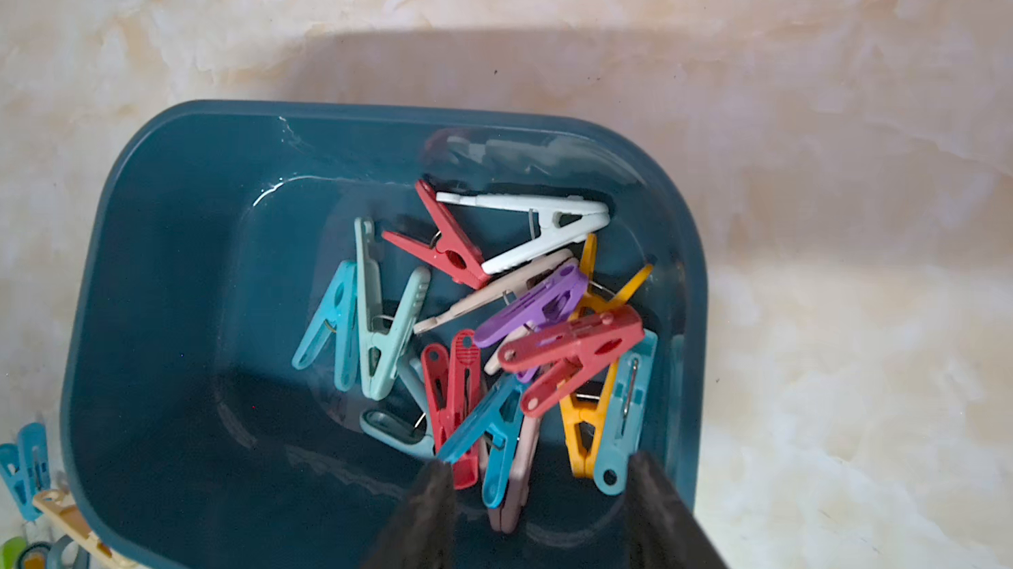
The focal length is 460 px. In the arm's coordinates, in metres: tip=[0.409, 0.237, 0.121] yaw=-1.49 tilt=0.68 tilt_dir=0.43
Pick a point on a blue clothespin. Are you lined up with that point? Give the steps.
Blue clothespin: pixel (334, 315)
Where the gripper would land if it went straight down: (604, 407)
Offset right in the image ≈ -0.129 m
Offset up in the image ≈ 0.032 m
Image right, in the arm's axes = (cos(yaw), sin(yaw)) = (cos(-1.49), sin(-1.49)) = (0.081, -0.997)
Image up, in the arm's axes = (-sin(yaw), cos(yaw)) = (0.997, 0.081)
Move = offset right × image right + offset up × image up = -0.129 × (0.081, -0.997) + 0.032 × (0.997, 0.081) = (0.021, 0.131) m
Target = tip + move = (0.409, 0.237) + (0.021, 0.131) = (0.430, 0.368) m
Length of the move = √(0.021² + 0.131²) = 0.133 m
Lined up (within 0.02 m)? 0.133 ≥ 0.02, so no
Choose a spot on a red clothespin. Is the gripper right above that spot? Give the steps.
Red clothespin: pixel (453, 256)
Where the gripper would land if it went straight down: (604, 407)
Offset right in the image ≈ -0.070 m
Offset up in the image ≈ 0.058 m
Image right, in the arm's axes = (cos(yaw), sin(yaw)) = (cos(-1.49), sin(-1.49)) = (0.081, -0.997)
Image up, in the arm's axes = (-sin(yaw), cos(yaw)) = (0.997, 0.081)
Move = offset right × image right + offset up × image up = -0.070 × (0.081, -0.997) + 0.058 × (0.997, 0.081) = (0.052, 0.074) m
Target = tip + move = (0.409, 0.237) + (0.052, 0.074) = (0.461, 0.311) m
Length of the move = √(0.052² + 0.074²) = 0.090 m
Lined up (within 0.02 m)? 0.090 ≥ 0.02, so no
